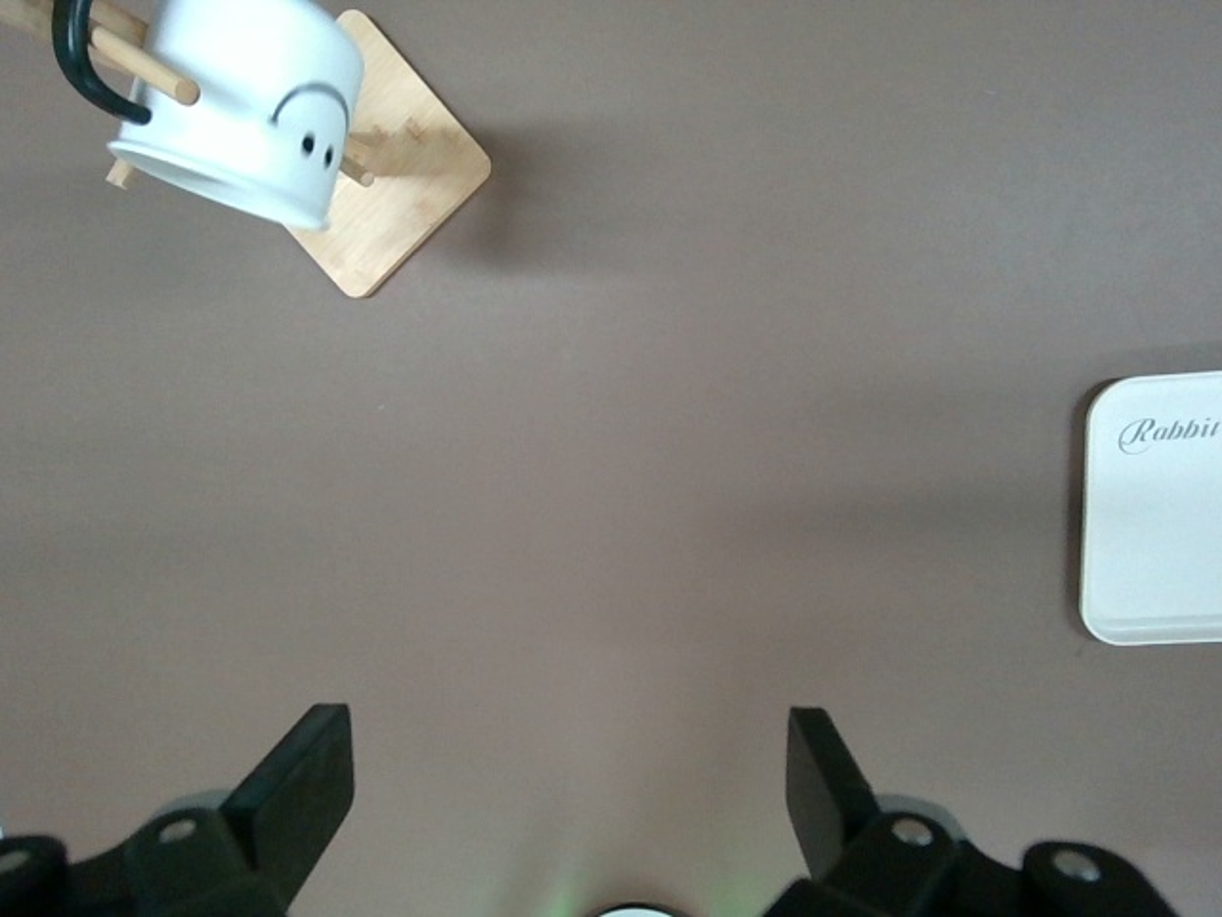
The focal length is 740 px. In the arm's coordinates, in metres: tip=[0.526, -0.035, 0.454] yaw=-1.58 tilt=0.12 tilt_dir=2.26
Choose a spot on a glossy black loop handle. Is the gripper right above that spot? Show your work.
Glossy black loop handle: at (79, 67)
Spot straight below the gripper: (654, 450)
Gap right in the picture ≈ -0.208 m
Gap up in the picture ≈ 0.199 m
Picture right, in the arm's axes = (cos(yaw), sin(yaw)) = (cos(-1.58), sin(-1.58)) = (-0.009, -1.000)
Picture up, in the arm's axes = (-sin(yaw), cos(yaw)) = (1.000, -0.009)
Move = gap right × picture right + gap up × picture up = -0.208 × (-0.009, -1.000) + 0.199 × (1.000, -0.009) = (0.201, 0.206) m
New position = tip + move = (0.526, -0.035) + (0.201, 0.206) = (0.727, 0.171) m
Distance to move = √(0.201² + 0.206²) = 0.288 m
Lined up (within 0.02 m)? 0.288 ≥ 0.02, so no
